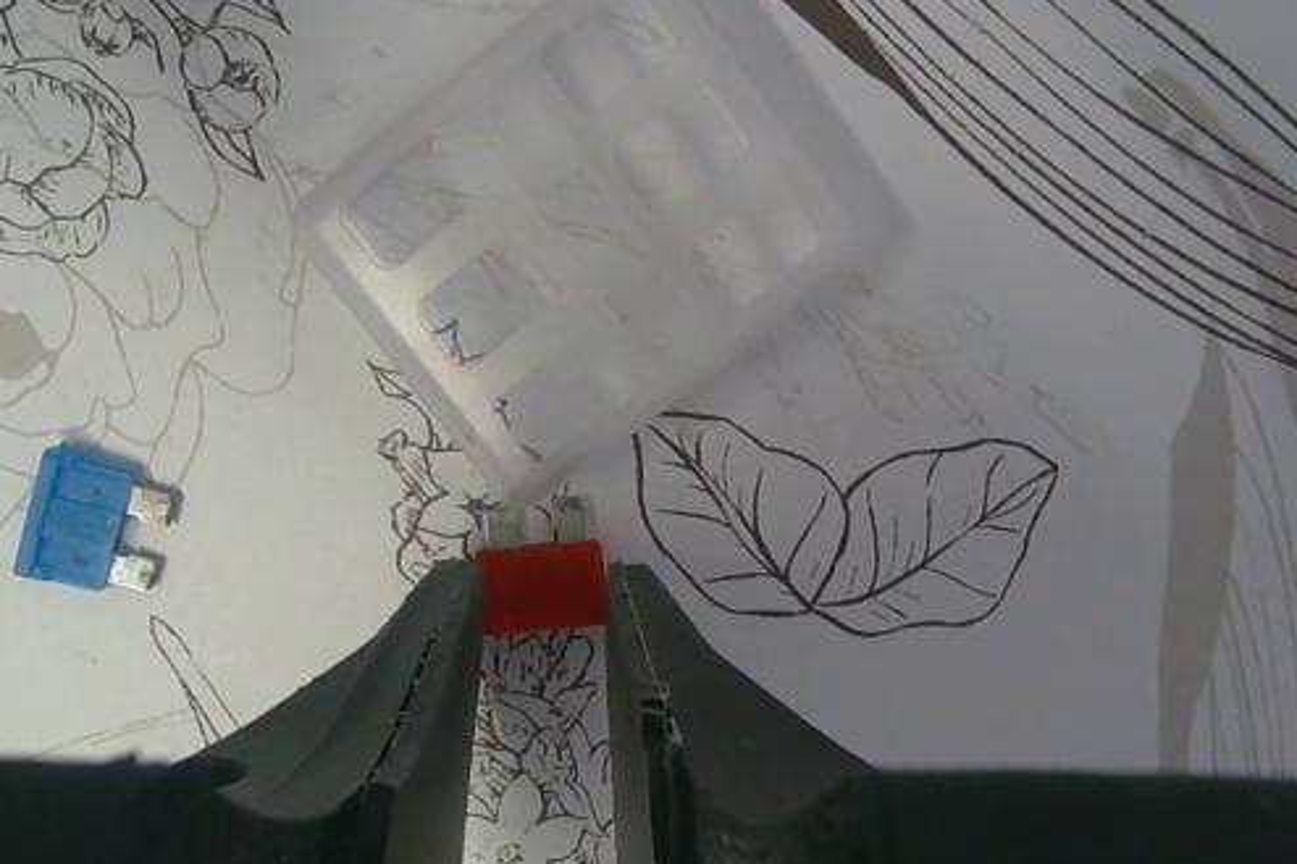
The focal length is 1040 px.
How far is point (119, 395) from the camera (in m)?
0.148
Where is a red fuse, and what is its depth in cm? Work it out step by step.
Location: (536, 586)
Endpoints: (539, 546), (547, 629)
Size in pixels = √((547 − 539)² + (629 − 546)²) = 83 px
Real size ≈ 1.2 cm
Depth = focal length × real size / size in pixels = 1040 × 1.2 / 83 = 15.0 cm
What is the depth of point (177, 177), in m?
0.145
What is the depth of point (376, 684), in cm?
9.5
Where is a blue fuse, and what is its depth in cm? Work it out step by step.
Location: (87, 495)
Endpoints: (82, 587), (111, 459)
Size in pixels = √((111 − 82)² + (587 − 459)²) = 131 px
Real size ≈ 1.9 cm
Depth = focal length × real size / size in pixels = 1040 × 1.9 / 131 = 15.1 cm
